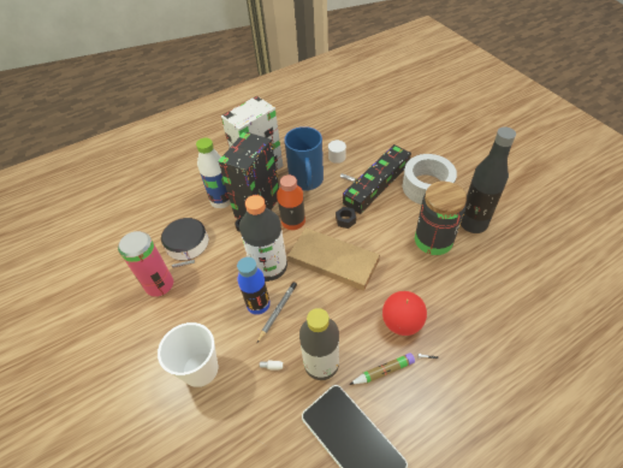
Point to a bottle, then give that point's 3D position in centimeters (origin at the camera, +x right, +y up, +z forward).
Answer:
(212, 173), at (-19.2, 11.7, 88.0)

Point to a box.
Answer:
[375, 179]

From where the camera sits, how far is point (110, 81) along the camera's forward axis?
2625mm

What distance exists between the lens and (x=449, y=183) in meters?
0.787

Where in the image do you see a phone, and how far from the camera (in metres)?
(355, 443), 0.650 metres

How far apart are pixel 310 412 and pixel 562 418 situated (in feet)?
1.259

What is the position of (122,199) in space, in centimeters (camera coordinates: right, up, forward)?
(-40.9, 7.6, 99.0)

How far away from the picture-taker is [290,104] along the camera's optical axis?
117.3 cm

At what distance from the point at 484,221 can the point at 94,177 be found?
2.794ft

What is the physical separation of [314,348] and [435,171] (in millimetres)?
530

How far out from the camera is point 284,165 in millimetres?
1031

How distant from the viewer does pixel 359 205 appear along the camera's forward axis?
0.909 meters

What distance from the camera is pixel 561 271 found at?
32.21 inches

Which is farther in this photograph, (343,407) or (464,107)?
(464,107)

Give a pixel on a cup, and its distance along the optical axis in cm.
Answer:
(189,354), 74.4 cm

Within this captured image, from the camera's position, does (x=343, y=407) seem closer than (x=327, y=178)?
Yes

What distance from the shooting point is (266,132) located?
3.038ft

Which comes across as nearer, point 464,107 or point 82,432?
point 82,432

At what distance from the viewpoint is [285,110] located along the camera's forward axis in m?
1.158

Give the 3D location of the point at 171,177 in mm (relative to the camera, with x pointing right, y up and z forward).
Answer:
(-314, 127, 1024)

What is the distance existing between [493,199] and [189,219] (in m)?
0.584
